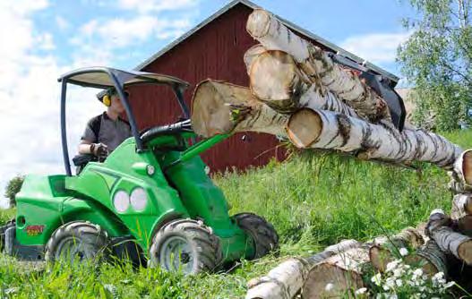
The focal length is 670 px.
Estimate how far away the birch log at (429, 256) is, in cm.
485.9
